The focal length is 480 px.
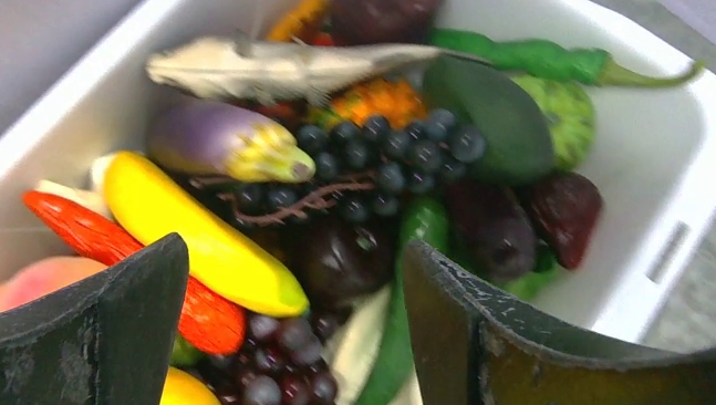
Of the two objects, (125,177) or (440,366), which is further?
(125,177)

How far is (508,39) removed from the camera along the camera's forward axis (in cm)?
33.4

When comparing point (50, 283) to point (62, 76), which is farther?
point (62, 76)

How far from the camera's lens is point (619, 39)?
29.1cm

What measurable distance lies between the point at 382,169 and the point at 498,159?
62 mm

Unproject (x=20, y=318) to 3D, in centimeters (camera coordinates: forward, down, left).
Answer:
(7.9, 2.0, 5.9)

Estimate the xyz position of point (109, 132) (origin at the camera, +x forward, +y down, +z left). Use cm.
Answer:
(28.9, -4.5, 15.9)

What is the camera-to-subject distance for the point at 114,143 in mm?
301

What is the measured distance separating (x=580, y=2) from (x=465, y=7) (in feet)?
0.241

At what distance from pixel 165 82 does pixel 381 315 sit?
0.196 meters

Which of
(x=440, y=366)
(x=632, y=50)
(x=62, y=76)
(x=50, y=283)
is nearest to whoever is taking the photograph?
(x=440, y=366)

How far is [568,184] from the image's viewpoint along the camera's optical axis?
12.08 inches

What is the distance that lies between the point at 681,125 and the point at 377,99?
178mm

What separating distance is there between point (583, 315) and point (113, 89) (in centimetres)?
29.1

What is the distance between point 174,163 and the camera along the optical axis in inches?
10.09

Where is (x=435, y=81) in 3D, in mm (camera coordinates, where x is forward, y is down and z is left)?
(288, -72, -46)

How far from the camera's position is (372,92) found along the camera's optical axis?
1.041ft

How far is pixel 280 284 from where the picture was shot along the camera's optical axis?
0.262 m

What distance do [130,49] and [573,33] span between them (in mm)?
268

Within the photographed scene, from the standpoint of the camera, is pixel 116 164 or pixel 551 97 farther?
pixel 551 97

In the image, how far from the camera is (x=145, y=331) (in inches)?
4.35

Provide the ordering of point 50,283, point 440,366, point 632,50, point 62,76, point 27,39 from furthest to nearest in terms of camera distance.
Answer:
point 632,50
point 62,76
point 27,39
point 50,283
point 440,366

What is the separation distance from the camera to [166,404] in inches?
9.62
